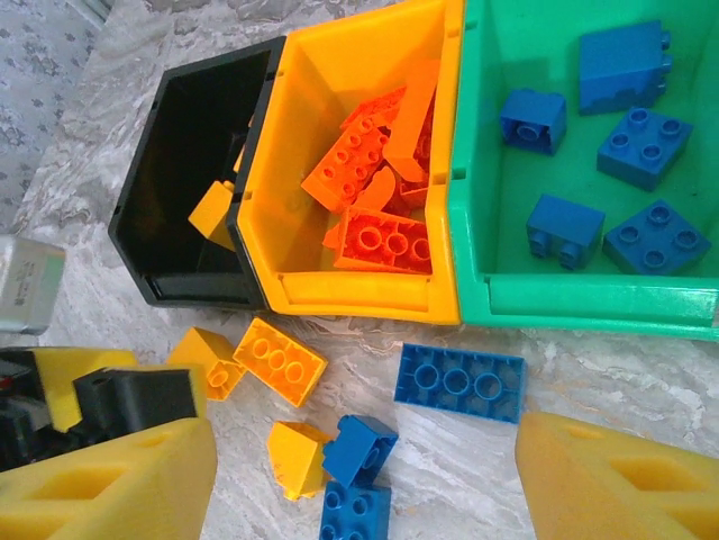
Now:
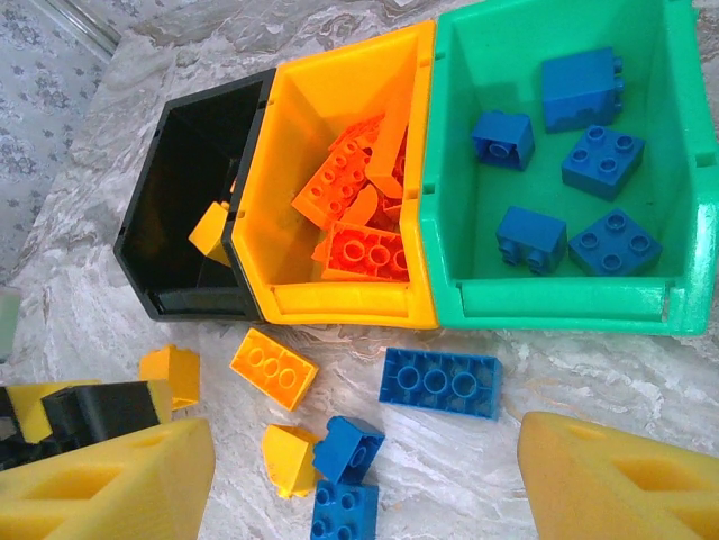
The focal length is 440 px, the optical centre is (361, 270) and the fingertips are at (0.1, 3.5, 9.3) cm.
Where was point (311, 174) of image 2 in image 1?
[323, 154]
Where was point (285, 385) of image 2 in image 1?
[293, 379]
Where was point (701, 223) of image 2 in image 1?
out of view
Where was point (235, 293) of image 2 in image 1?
[239, 279]
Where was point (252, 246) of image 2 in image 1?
[258, 231]
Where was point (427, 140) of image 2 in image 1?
[456, 119]
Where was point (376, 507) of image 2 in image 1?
[388, 511]
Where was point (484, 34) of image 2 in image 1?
[518, 2]
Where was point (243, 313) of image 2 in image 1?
[247, 301]
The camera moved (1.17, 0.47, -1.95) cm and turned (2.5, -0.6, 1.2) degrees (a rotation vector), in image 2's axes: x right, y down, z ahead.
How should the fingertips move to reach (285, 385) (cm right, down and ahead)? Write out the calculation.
Same point in image 1: (293, 379)
Lens distortion: small
With the camera's turn undone = (293, 379) rotated by (-2.5, 0.6, -1.2) degrees = (299, 401)
Shift in y = 401 - 385 = 16 px
Pixels from centre = 401 - 270 = 131 px
Depth = (focal length * move down - pixels from centre * move ahead) / shift = (440 * 0.47 - 131 * (-1.95)) / 16 = (206.8 - (-255.45)) / 16 = 462.25 / 16 = 28.9 cm
Right of the camera = (x - centre x) * depth / focal length = (285 - 361) * 28.9 / 440 = -5.0 cm
Down from the camera = (y - centre y) * depth / focal length = (385 - 270) * 28.9 / 440 = 7.6 cm
From the fingertips = (right, down, depth) - fingertips = (-5.0, 7.6, 28.9) - (0.1, 3.5, 9.3) = (-5.1, 4.1, 19.6) cm
Would closing now pinch that exact spot? no
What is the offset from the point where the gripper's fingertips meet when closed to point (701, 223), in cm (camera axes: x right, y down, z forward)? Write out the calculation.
Same point in image 1: out of view, so can't triangulate
Estimated depth: about 16.7 cm
Right of the camera: about 13.1 cm
Down from the camera: about -1.8 cm
From the fingertips = (right, down, depth) - fingertips = (13.1, -1.8, 16.7) - (0.1, 3.5, 9.3) = (13.0, -5.3, 7.4) cm
Would closing now pinch that exact spot? no
